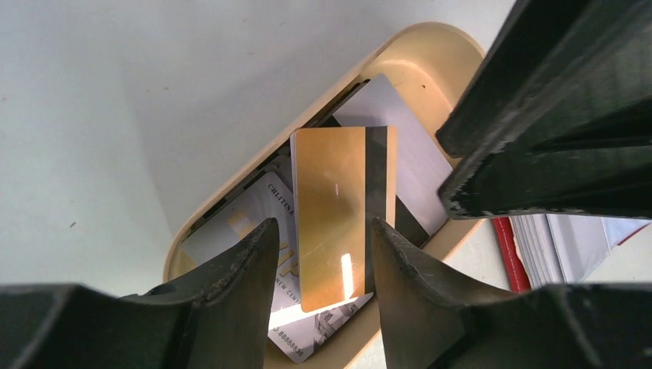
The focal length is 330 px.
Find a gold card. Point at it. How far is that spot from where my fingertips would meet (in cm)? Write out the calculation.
Where the fingertips would meet: at (324, 225), depth: about 14.9 cm
Gold card: at (343, 157), depth: about 15.0 cm
Forward = object depth - fingertip depth = 15.0 - 14.9 = 0.1 cm
Right of the fingertips: about 0.9 cm
Down from the fingertips: about -3.1 cm
Straight-line distance = sqrt(forward^2 + right^2 + down^2) = sqrt(0.1^2 + 0.9^2 + (-3.1)^2) = 3.2 cm
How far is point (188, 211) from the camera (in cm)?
17.1
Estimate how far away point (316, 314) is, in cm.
16.7
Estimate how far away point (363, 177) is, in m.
0.157
